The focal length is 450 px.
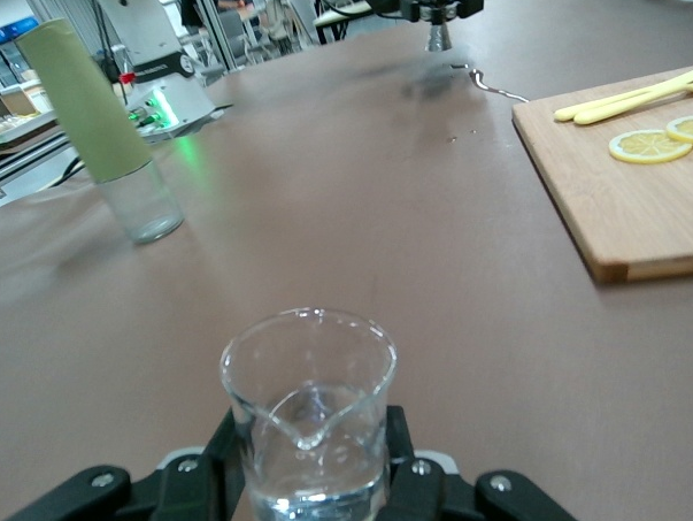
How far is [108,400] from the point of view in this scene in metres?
0.317

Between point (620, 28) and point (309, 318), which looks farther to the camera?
point (620, 28)

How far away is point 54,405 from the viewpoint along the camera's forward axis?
32.9cm

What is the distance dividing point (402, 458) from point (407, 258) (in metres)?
0.248

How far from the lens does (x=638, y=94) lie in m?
0.446

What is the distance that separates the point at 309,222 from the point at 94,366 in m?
0.232

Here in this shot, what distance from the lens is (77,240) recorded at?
0.608 meters

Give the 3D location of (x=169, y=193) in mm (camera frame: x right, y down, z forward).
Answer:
(-217, -82, 547)

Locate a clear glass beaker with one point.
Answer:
[308,427]

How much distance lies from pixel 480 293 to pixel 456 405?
9.2cm

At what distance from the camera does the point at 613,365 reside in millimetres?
230

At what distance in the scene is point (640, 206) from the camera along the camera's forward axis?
1.004 feet

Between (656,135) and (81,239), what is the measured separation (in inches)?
26.44

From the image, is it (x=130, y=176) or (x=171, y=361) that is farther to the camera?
(x=130, y=176)

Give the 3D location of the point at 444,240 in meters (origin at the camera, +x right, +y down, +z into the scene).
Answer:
(0.080, -0.016, 0.366)

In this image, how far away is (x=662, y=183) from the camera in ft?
1.051

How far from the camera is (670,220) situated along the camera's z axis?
0.285m

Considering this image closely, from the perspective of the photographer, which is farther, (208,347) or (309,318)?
(208,347)
